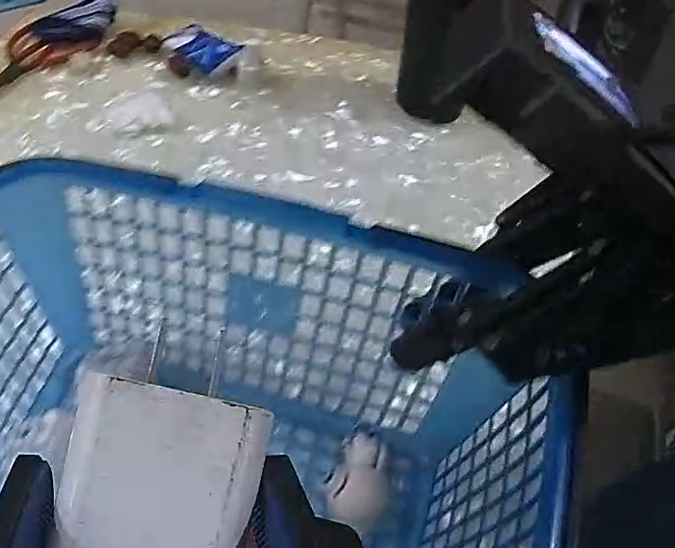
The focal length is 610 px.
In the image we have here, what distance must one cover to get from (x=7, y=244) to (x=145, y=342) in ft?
0.331

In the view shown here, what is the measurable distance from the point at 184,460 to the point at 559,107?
0.412ft

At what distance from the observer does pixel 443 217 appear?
464 millimetres

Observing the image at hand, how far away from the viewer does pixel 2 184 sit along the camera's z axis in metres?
0.242

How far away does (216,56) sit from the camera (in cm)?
53.5

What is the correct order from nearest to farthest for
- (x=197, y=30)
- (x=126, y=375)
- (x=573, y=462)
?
1. (x=573, y=462)
2. (x=126, y=375)
3. (x=197, y=30)

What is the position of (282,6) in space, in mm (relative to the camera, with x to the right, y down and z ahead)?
(-125, -816, 1729)

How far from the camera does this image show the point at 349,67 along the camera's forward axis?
58.9cm

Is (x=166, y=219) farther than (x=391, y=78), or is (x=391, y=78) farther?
(x=391, y=78)

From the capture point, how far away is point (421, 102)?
0.541 metres

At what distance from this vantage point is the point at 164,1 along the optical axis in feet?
5.558

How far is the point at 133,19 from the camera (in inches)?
23.66

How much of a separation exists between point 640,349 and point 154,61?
1.695ft

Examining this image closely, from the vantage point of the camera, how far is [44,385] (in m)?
0.304

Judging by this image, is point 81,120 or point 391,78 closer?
point 81,120

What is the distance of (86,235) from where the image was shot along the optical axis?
0.276m

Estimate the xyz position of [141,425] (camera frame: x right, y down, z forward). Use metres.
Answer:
(-0.037, 0.029, 0.108)

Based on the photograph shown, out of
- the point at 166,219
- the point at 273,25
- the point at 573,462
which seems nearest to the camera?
the point at 573,462

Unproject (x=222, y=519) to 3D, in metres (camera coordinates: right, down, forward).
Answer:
(-0.020, 0.046, 0.105)

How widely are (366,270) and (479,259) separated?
48 millimetres

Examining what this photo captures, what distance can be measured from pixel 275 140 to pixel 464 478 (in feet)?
1.045

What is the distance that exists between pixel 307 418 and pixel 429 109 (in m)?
0.326

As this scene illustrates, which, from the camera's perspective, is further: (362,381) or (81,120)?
(81,120)
